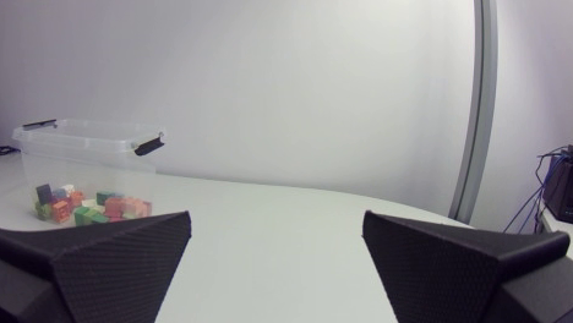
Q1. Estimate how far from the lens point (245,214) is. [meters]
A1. around 0.589 m

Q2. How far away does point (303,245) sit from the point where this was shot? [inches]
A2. around 19.2 in

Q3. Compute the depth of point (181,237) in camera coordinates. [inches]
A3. around 4.0 in

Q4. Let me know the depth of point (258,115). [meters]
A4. around 0.779 m

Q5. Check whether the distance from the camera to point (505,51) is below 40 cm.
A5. no

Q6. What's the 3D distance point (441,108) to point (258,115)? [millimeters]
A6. around 598 mm

